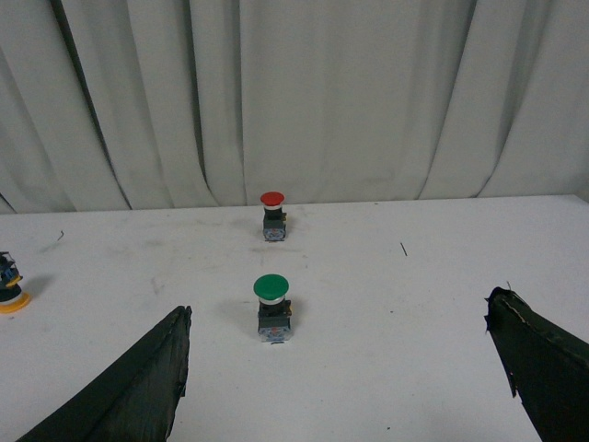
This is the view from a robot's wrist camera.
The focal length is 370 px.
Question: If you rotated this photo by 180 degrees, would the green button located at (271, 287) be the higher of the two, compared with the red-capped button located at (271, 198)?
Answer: Yes

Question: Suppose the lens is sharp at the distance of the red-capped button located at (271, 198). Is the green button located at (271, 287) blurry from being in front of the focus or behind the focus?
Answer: In front of the focus

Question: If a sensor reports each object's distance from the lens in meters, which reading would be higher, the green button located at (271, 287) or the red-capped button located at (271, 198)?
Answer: The red-capped button

